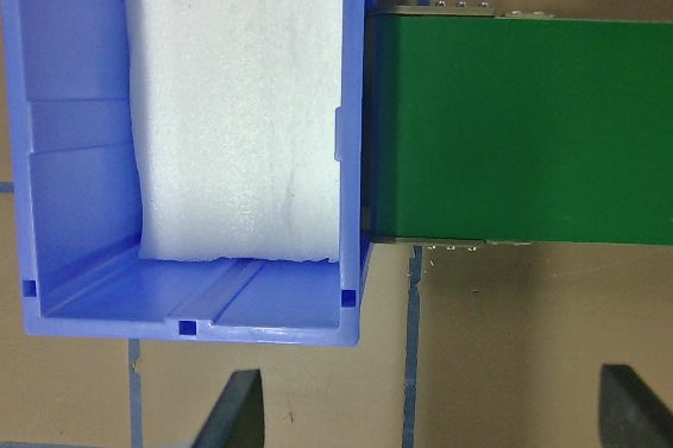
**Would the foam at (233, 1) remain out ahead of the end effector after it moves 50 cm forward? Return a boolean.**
False

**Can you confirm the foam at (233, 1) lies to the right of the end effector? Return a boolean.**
False

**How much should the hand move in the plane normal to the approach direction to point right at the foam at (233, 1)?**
Left 12.1 cm, up 16.2 cm

